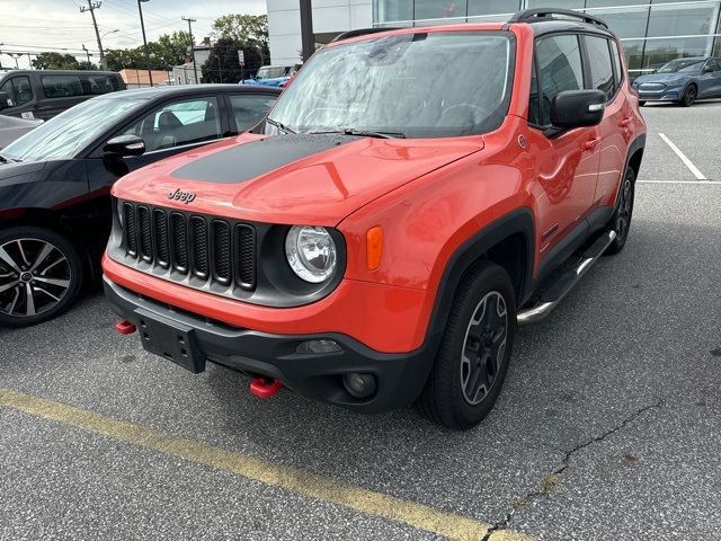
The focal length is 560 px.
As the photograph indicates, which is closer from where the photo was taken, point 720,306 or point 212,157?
point 212,157

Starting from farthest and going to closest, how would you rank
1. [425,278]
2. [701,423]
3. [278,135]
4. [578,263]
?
1. [578,263]
2. [278,135]
3. [701,423]
4. [425,278]

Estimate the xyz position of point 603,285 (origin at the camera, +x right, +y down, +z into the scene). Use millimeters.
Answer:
(1891, 118, 4332)

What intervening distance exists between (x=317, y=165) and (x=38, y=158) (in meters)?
2.96

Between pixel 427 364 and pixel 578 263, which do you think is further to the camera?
pixel 578 263

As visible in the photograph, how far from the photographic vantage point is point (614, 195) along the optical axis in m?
4.32

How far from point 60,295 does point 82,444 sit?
1808 millimetres

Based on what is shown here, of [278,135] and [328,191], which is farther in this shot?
[278,135]

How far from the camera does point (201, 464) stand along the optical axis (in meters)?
2.48

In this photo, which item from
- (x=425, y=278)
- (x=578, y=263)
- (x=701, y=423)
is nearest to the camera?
(x=425, y=278)

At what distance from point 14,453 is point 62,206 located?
1973 mm

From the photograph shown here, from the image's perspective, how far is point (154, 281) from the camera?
2.38 metres

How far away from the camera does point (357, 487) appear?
7.64 ft

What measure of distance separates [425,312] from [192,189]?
1.07 metres

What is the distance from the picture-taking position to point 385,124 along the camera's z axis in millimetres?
2865

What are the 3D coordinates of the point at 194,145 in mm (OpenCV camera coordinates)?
(-1442, -1080, 4828)

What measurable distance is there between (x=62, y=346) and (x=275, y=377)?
229 centimetres

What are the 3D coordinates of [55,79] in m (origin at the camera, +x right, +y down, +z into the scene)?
(-6.50, -4.07, 11.87)

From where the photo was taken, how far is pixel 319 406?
2.88 metres

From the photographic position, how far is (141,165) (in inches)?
175

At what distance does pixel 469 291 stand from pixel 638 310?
2.18m

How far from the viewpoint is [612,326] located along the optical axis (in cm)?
365

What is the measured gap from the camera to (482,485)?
231 centimetres
